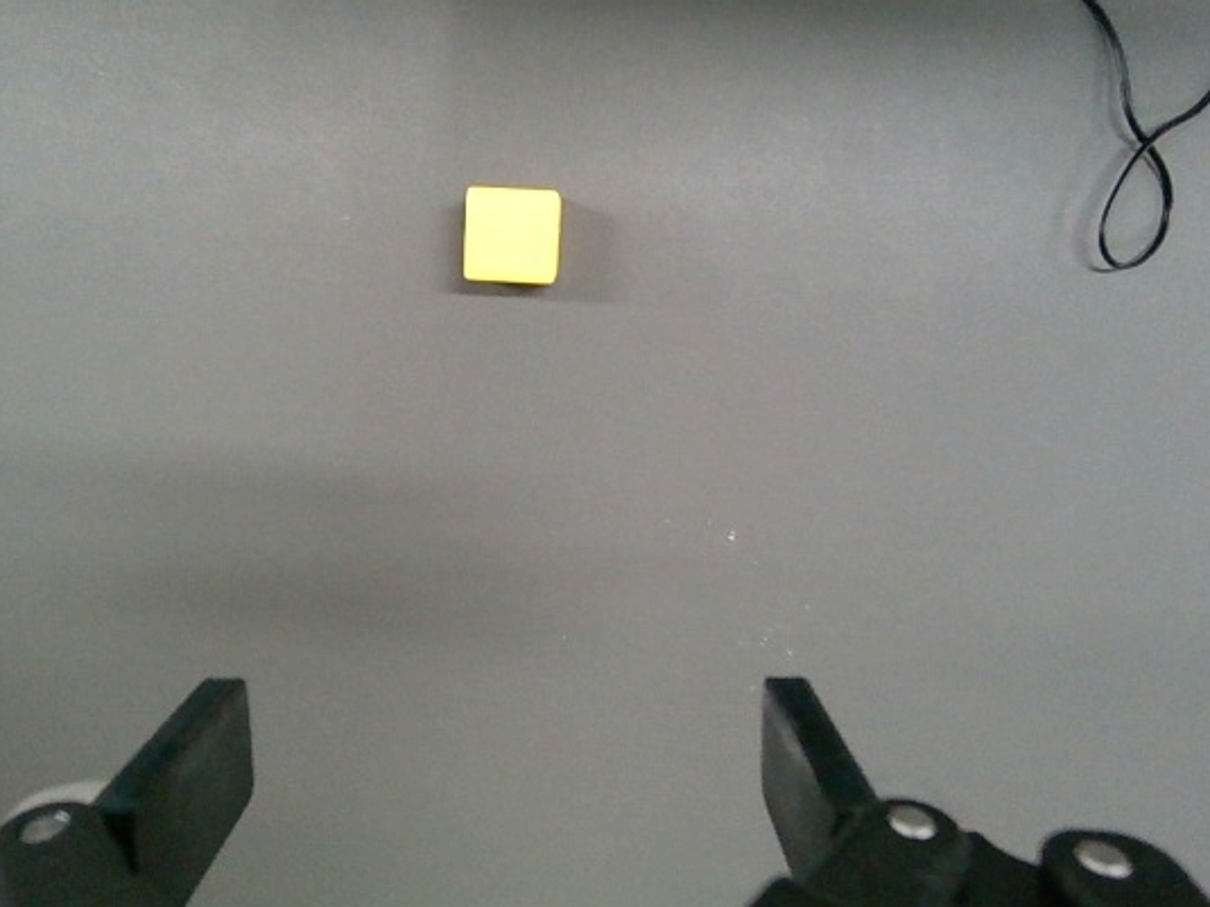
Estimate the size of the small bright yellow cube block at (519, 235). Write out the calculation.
Actual size ≈ 5.2 cm
Opposite edges: (464, 233), (559, 238)
Apparent size = √((559 - 464)² + (238 - 233)²) = 95 px
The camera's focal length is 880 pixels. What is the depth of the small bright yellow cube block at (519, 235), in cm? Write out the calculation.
Depth = focal length · actual size / apparent size = 880 · 5.2 / 95 = 48.2 cm
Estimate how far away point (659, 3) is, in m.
0.502
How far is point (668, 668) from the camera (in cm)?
57.1
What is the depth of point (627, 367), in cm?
53.8
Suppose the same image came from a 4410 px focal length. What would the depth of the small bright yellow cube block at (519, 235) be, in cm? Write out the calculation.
Depth = focal length · actual size / apparent size = 4410 · 5.2 / 95 = 241.4 cm
